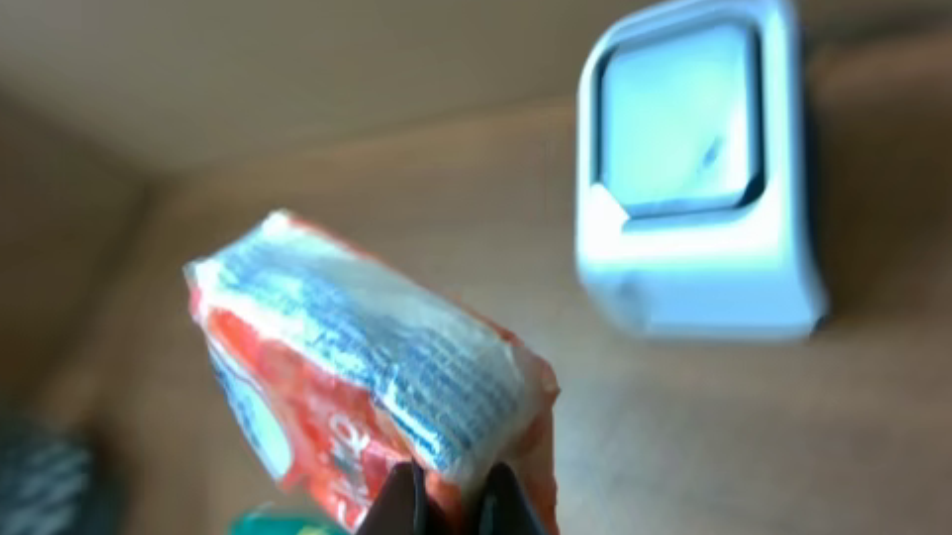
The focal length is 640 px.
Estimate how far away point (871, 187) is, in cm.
27.0
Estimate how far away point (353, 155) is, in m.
0.57
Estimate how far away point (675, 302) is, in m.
0.27
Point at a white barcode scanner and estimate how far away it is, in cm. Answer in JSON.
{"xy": [695, 268], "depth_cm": 24.5}
